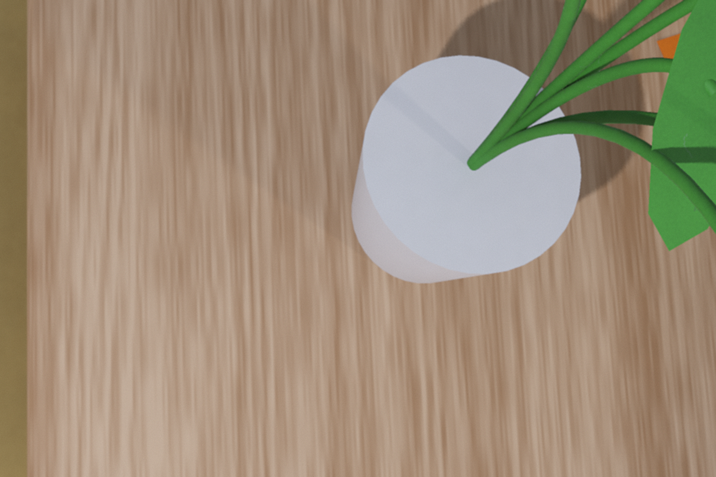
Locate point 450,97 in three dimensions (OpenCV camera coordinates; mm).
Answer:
(33, -51, 555)

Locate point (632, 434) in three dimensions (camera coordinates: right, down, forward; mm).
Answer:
(110, 78, 617)

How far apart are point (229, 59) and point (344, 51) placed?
47mm

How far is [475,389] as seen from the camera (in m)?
0.607

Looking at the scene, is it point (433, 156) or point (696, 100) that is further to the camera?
point (433, 156)

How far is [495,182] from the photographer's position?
1.806 feet

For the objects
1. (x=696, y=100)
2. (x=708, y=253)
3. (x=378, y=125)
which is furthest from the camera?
(x=708, y=253)

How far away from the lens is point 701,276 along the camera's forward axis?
2.101 ft

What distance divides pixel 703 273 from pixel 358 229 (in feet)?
0.492

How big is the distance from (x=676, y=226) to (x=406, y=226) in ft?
0.493

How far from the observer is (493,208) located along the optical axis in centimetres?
54.8

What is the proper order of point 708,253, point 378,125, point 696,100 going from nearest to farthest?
1. point 696,100
2. point 378,125
3. point 708,253

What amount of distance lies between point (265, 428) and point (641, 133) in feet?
0.668

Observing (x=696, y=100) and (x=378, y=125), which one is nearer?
(x=696, y=100)

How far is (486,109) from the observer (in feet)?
1.826

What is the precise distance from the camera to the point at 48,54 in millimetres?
601

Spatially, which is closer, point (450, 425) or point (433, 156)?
point (433, 156)

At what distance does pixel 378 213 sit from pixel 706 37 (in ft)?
0.555

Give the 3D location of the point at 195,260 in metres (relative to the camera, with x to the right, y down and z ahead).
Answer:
(-0.062, 0.008, 0.595)

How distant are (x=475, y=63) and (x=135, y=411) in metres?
0.180

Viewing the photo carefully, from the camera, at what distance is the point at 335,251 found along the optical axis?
60.8 cm

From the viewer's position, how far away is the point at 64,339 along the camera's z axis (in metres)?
0.577

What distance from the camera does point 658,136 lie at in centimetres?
40.0
